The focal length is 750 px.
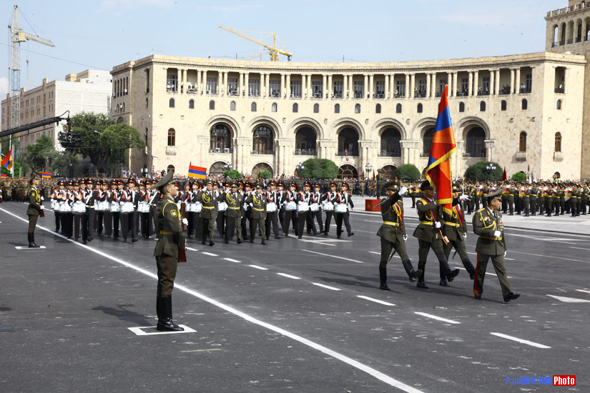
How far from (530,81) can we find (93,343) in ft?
246

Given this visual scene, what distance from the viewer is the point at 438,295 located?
40.9 feet

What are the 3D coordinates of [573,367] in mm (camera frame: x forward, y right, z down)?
(7500, 2802, 1721)

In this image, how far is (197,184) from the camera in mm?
23375

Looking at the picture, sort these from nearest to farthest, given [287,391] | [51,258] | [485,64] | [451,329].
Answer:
1. [287,391]
2. [451,329]
3. [51,258]
4. [485,64]

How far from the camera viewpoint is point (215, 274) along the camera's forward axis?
14656 mm

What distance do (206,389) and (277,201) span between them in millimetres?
18138

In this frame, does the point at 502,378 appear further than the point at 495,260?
No

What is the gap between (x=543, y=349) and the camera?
835 centimetres

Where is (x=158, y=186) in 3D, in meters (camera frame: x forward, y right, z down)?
(9.52, -1.74, -0.13)

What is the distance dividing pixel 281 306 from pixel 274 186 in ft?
46.5

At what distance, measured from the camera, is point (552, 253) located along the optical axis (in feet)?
66.2

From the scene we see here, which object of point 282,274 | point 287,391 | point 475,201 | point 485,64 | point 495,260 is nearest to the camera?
point 287,391

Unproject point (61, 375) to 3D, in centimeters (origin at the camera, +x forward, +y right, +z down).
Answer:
(707, -222, 170)

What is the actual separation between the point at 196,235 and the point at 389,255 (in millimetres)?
11184

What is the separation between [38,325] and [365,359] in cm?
436

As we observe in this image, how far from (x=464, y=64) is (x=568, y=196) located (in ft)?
133

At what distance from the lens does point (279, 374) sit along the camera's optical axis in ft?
23.5

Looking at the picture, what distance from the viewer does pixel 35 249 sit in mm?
19625

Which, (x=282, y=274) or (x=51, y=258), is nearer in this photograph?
(x=282, y=274)

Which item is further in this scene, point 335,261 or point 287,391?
point 335,261

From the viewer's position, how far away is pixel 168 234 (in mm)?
9586

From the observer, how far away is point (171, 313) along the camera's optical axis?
32.0 feet
